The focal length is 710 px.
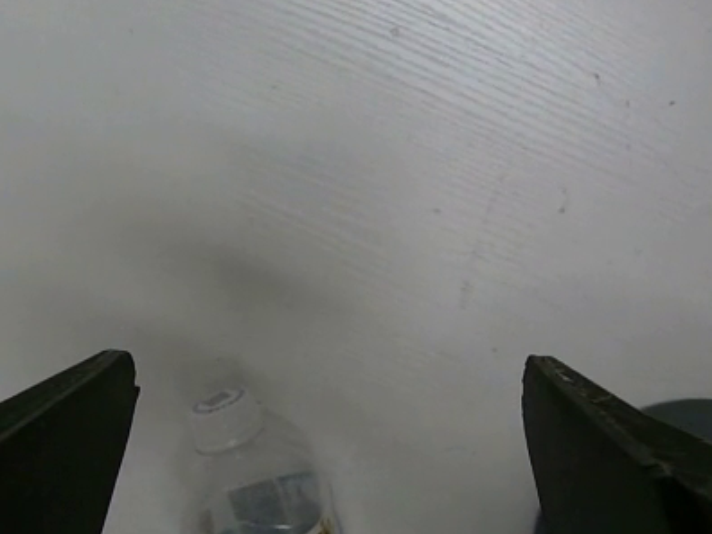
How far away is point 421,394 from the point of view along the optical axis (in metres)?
0.343

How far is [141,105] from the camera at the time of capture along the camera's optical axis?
1.011 ft

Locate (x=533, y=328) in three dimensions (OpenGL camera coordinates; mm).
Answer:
(85, -29, -338)

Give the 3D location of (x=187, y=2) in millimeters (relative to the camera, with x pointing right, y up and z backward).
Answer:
(-71, 111, -300)

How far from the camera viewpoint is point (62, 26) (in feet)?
0.984

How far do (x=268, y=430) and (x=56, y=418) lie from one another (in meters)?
0.239

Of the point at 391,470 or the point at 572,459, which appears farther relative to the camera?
the point at 391,470

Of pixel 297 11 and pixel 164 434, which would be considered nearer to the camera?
pixel 297 11

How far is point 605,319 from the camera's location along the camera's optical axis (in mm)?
339

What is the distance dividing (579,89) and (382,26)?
0.092m

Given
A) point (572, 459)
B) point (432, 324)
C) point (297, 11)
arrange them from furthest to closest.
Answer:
1. point (432, 324)
2. point (297, 11)
3. point (572, 459)

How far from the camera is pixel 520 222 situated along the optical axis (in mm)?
327

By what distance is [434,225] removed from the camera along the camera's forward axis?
0.325 metres

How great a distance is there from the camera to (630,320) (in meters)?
0.340

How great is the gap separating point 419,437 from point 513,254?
0.101 metres

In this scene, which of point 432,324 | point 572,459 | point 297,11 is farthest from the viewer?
point 432,324

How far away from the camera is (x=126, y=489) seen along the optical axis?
1.140ft

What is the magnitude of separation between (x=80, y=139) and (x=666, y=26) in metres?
0.262

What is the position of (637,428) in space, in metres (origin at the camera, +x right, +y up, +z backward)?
(0.039, -0.023, -0.098)

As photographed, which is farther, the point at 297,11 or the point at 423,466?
the point at 423,466

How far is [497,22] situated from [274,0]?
0.315ft

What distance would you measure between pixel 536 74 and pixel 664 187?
8.0cm

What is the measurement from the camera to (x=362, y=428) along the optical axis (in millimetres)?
345
